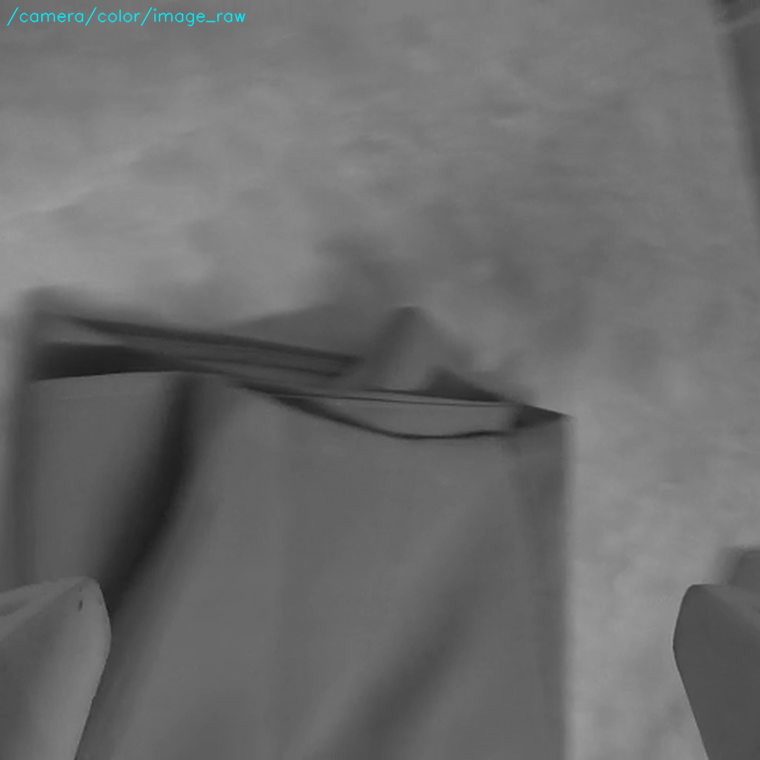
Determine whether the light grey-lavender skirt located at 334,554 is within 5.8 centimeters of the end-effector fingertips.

No.

